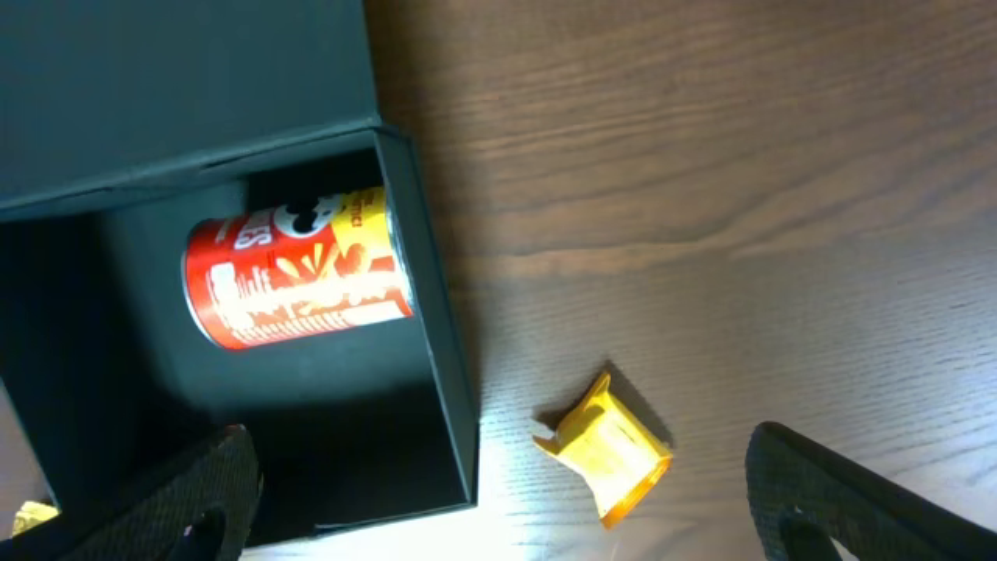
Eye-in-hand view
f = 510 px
**Question:** How much is the width of the red can?
**Answer:** Around 6.2 cm.

**Question:** How far is it from the yellow packet at pixel [603, 444] over to the red can at pixel [296, 275]?
**Answer:** Around 19.3 cm.

**Question:** In the real world, how long is the red can?
**Answer:** Around 9.7 cm.

**Question:** Report the depth value at the box.
**Answer:** Around 21.1 cm.

